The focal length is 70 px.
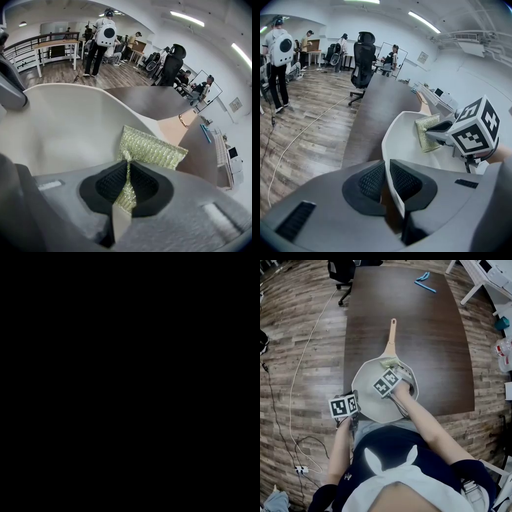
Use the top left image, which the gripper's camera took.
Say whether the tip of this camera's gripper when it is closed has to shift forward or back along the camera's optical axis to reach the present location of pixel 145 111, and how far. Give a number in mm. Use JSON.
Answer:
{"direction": "forward", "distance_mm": 170}

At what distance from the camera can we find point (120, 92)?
0.945 feet

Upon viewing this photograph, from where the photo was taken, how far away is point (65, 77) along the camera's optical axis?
123.9 cm

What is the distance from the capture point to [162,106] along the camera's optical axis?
1.165 feet

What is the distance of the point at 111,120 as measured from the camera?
12.5cm

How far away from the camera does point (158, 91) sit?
444 mm

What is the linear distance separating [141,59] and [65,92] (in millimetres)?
4776

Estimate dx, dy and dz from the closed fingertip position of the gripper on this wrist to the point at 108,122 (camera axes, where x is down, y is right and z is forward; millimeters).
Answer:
(-57, -25, 20)

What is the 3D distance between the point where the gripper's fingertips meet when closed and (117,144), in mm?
35

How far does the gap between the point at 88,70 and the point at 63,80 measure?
2.026 feet

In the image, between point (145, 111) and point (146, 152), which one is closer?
point (146, 152)

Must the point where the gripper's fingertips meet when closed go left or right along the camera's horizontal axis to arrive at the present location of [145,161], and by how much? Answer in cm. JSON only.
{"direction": "right", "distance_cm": 3.6}

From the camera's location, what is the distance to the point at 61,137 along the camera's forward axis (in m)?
0.128

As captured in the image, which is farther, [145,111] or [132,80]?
[132,80]

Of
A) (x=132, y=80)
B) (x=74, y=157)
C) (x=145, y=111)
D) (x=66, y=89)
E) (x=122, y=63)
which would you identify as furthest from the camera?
(x=122, y=63)

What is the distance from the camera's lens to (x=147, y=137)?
4.46 inches

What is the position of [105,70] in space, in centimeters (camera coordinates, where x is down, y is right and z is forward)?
(-171.7, -64.6, 197.2)

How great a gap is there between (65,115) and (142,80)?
3.186 metres

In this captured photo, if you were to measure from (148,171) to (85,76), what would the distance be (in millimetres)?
2141

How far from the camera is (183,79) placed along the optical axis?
2210 millimetres

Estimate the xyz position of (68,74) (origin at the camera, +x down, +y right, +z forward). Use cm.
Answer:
(-125.4, -140.4, 132.2)

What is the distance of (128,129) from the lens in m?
0.122

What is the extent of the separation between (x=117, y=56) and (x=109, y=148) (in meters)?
3.365

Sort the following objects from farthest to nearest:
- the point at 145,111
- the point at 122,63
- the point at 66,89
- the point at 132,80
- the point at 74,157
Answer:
the point at 122,63 > the point at 132,80 > the point at 145,111 > the point at 74,157 > the point at 66,89

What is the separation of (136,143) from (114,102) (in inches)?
2.91

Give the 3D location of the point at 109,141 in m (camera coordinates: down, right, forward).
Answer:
(0.028, -0.032, 0.138)

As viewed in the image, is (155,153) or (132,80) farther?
(132,80)
